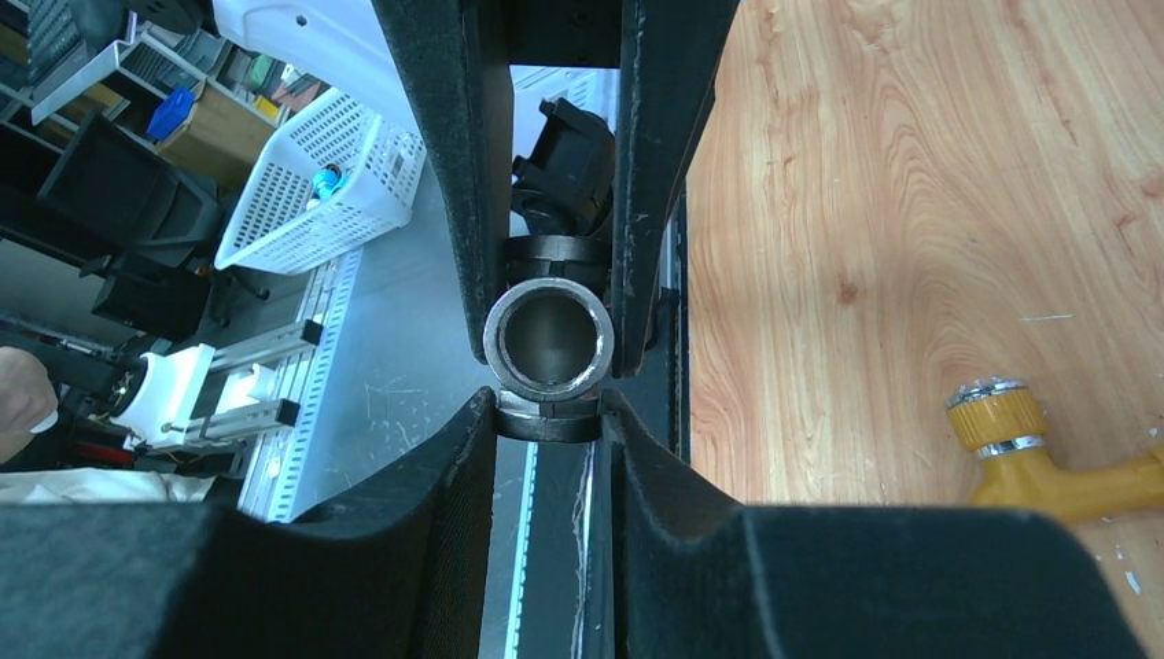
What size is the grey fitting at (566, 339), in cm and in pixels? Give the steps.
Physical span ≈ 2.6 cm
Edge pixels: (483, 339), (614, 339)
Apparent span = 614 − 483 = 131 px
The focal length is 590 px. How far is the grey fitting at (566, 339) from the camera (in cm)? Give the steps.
Depth = focal length × physical span / apparent span = 590 × 2.6 / 131 = 11.7 cm
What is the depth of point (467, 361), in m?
0.58
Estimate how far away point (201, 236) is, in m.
2.79
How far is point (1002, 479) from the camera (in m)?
0.28
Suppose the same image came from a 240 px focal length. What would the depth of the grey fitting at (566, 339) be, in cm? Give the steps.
Depth = focal length × physical span / apparent span = 240 × 2.6 / 131 = 4.8 cm
